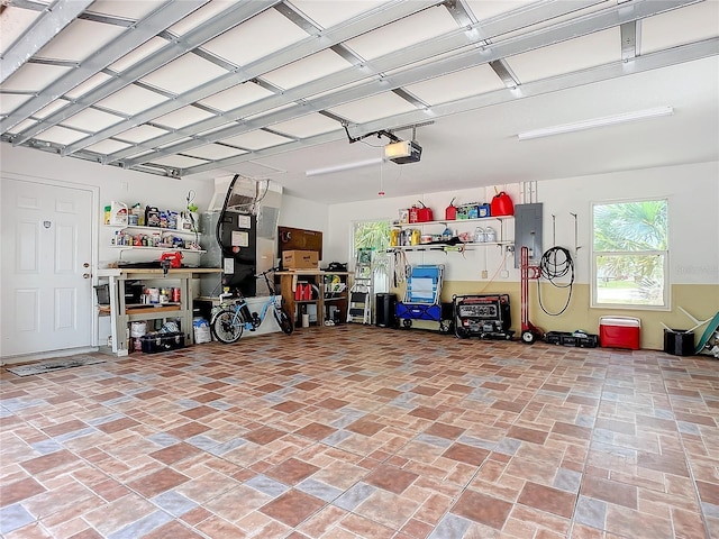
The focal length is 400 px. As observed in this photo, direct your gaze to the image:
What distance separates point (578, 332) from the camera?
21.6ft

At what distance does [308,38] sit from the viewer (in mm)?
2633

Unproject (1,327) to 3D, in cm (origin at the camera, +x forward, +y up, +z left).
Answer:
(497, -71, 442)

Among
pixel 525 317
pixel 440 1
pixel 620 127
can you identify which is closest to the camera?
pixel 440 1

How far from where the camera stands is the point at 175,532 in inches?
70.6

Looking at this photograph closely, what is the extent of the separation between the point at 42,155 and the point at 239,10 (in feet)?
15.2

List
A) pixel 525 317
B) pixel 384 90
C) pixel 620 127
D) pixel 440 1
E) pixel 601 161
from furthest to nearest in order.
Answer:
1. pixel 525 317
2. pixel 601 161
3. pixel 620 127
4. pixel 384 90
5. pixel 440 1

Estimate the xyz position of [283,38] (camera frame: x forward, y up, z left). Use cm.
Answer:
(267, 153, 50)

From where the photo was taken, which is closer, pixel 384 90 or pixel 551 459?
pixel 551 459

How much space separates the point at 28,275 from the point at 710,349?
30.7ft

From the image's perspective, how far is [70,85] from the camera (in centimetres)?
329

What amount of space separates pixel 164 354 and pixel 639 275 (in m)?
7.37

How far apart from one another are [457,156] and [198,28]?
13.0 feet

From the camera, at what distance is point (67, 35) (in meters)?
2.68

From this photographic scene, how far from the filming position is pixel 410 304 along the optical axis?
819 centimetres

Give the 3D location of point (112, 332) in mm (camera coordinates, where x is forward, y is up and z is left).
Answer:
(5488, -865, 3361)

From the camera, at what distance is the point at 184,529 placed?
1813mm

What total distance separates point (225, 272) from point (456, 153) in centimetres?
417

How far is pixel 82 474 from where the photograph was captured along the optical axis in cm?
232

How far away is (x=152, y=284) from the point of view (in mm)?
6418

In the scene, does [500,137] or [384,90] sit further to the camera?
[500,137]

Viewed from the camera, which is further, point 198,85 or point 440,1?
point 198,85

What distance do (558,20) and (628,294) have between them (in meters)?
5.52
